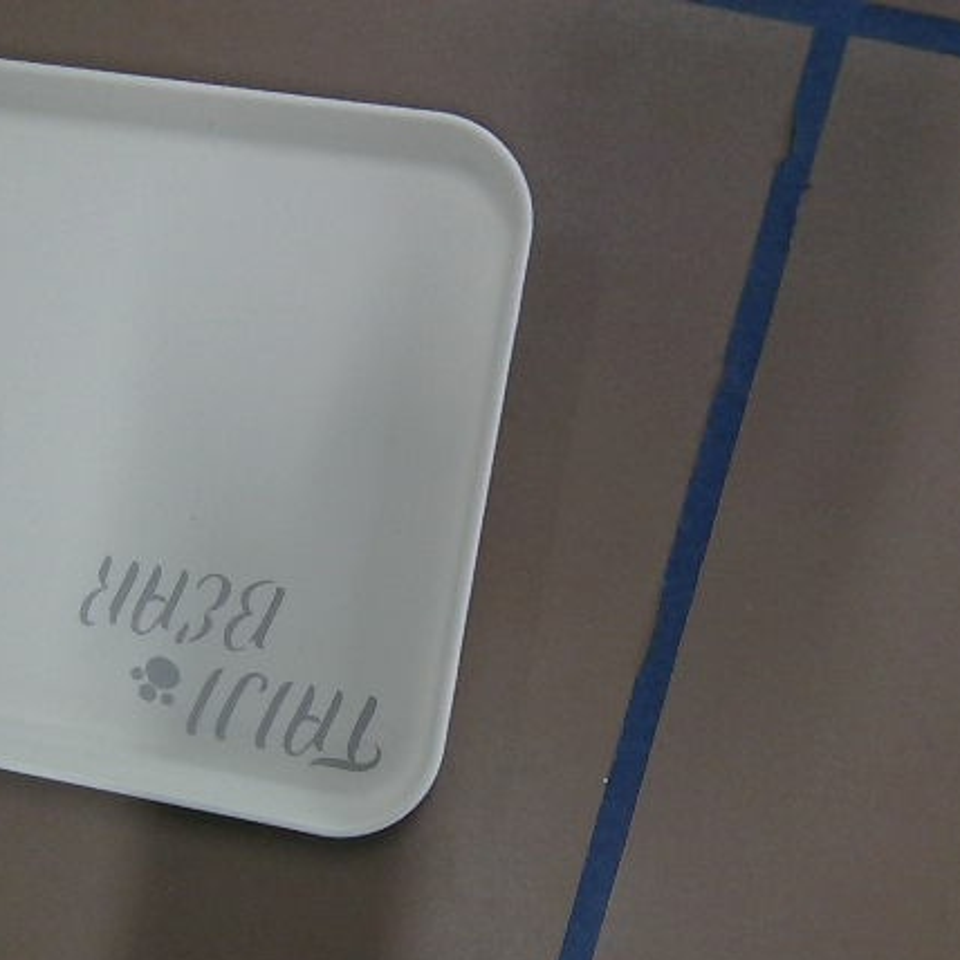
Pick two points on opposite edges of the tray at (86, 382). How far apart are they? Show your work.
True span ≈ 22.3 cm
Edge pixels: (21, 770), (105, 76)
Span in pixels = √((105 − 21)² + (770 − 76)²) = 699 px
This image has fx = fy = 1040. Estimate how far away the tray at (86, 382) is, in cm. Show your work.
Depth = focal length × true span ÷ span in pixels = 1040 × 22.3 ÷ 699 = 33.2 cm
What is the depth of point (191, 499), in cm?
33.2
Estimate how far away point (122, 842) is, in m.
0.339
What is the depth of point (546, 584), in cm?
32.0
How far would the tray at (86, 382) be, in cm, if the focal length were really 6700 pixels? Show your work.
Depth = focal length × true span ÷ span in pixels = 6700 × 22.3 ÷ 699 = 213.7 cm
